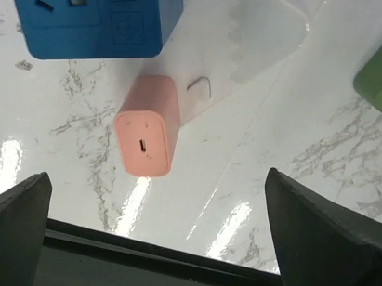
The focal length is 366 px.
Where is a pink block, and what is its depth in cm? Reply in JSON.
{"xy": [148, 139], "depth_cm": 18.9}
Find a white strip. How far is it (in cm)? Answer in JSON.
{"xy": [249, 6], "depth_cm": 18.4}
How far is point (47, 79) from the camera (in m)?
0.253
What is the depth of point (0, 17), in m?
0.230
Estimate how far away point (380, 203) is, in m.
0.322
